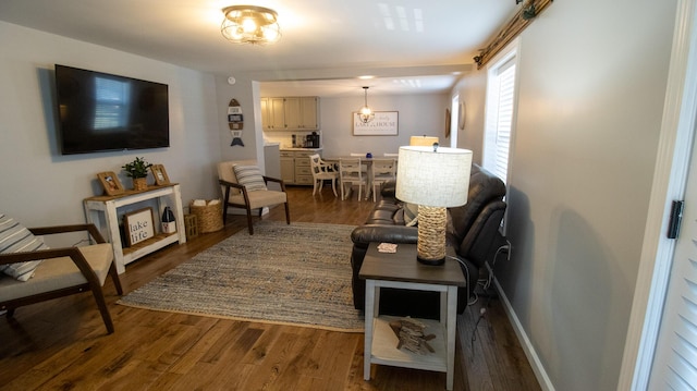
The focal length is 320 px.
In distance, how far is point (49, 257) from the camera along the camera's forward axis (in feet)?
6.22

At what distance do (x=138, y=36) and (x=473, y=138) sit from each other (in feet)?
11.6

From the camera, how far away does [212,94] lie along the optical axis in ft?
15.4

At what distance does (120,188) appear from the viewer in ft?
10.4

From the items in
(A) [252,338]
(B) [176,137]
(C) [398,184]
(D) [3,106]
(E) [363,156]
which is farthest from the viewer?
(E) [363,156]

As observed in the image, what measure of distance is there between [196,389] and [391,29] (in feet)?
9.09

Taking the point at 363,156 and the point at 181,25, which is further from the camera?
the point at 363,156

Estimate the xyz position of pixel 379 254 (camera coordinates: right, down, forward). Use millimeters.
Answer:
(173, 327, 1801)

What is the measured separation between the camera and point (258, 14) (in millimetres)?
2193

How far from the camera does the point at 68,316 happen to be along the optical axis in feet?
7.37

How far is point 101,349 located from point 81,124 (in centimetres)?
197

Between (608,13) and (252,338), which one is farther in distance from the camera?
(252,338)

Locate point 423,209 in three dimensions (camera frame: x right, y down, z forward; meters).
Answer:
(0.39, 0.07, 1.67)

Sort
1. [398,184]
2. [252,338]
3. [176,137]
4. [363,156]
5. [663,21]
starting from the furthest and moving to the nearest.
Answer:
[363,156]
[176,137]
[252,338]
[398,184]
[663,21]

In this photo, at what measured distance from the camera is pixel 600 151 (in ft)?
3.93

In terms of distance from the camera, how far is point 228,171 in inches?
175

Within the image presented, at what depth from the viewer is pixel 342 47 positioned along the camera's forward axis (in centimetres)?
317

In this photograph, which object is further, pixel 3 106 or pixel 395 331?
pixel 3 106

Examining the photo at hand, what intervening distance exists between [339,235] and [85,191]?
2576 millimetres

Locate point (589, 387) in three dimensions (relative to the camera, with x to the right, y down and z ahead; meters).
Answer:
(0.91, 0.72, 1.22)

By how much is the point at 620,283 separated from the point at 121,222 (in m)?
3.94

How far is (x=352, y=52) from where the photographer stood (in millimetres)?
3402

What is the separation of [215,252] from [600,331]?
327 centimetres
